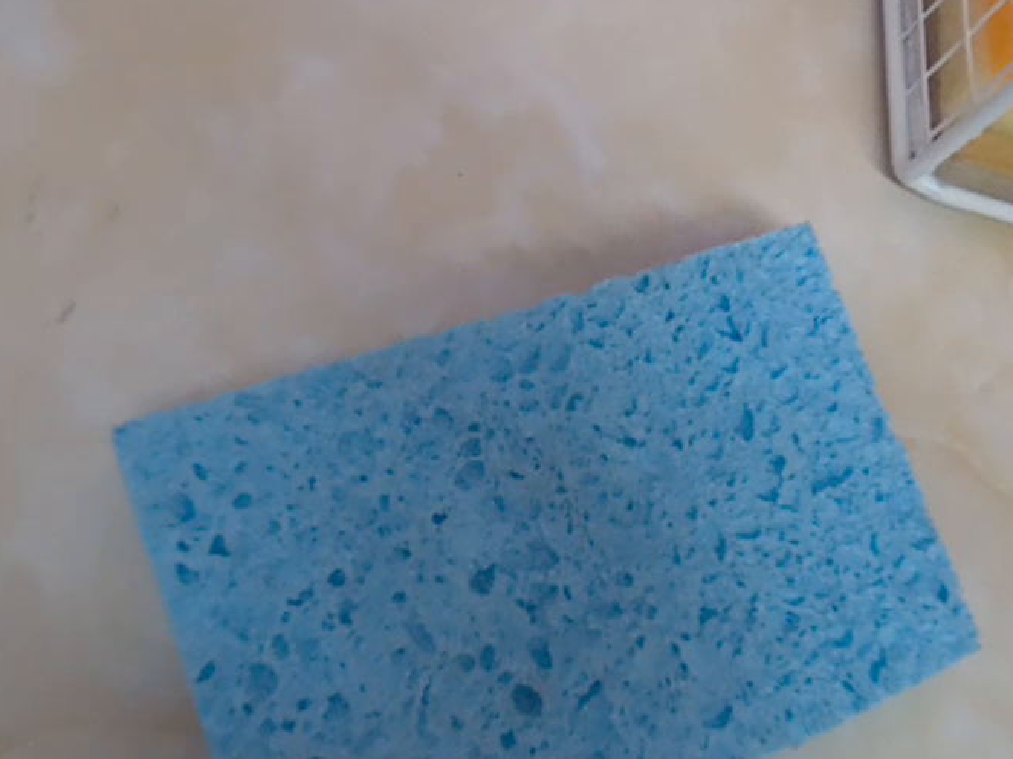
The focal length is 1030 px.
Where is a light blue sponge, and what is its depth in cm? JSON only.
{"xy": [540, 611], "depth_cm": 15.0}
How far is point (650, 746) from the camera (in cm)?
15.1
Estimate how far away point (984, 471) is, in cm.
20.3
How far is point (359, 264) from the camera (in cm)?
17.0
